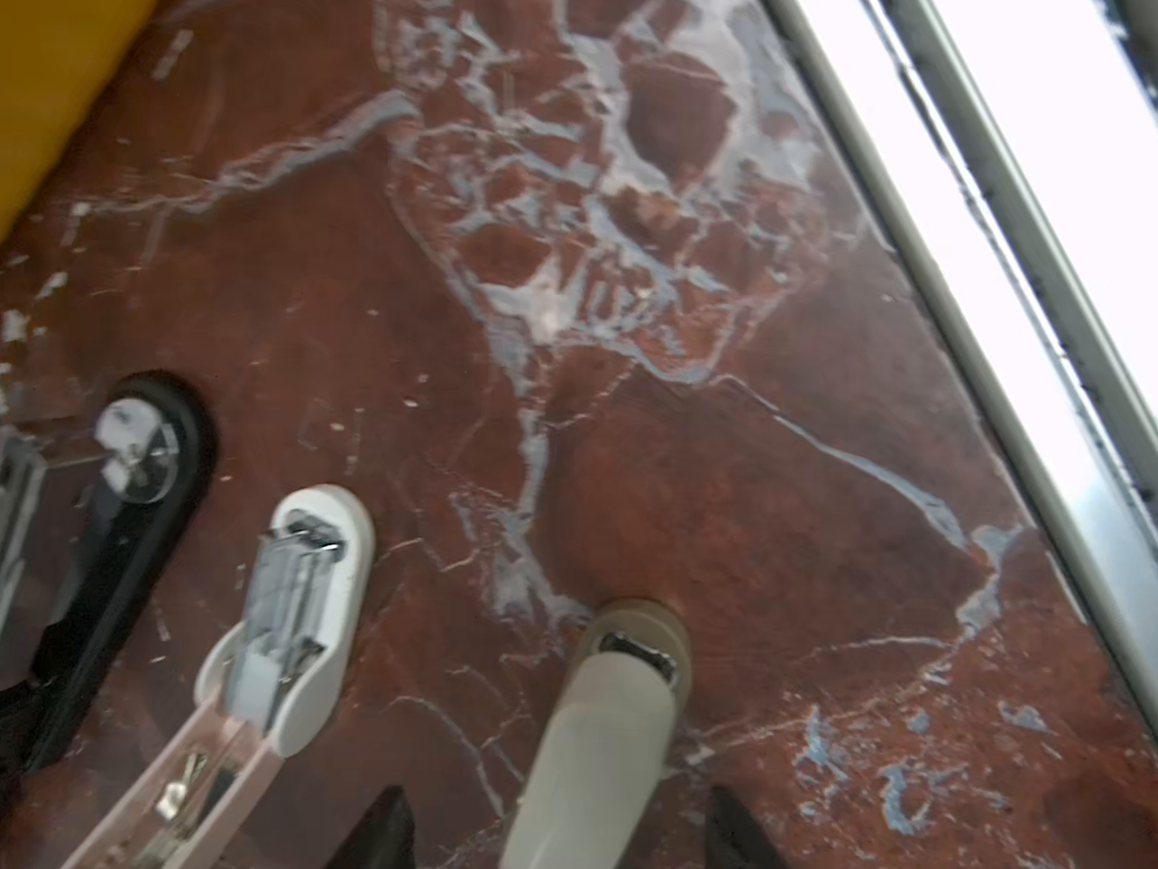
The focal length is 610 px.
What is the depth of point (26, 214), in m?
0.183
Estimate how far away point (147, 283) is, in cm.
17.4
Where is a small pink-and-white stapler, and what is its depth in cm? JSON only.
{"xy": [255, 682], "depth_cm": 15.9}
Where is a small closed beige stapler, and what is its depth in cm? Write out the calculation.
Location: (593, 759)
Edges: (543, 733), (660, 780)
Size in pixels = √((660 − 543)² + (780 − 733)²) = 126 px
Physical size ≈ 2.3 cm
Depth = focal length × physical size / size in pixels = 610 × 2.3 / 126 = 11.1 cm
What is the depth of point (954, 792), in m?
0.134
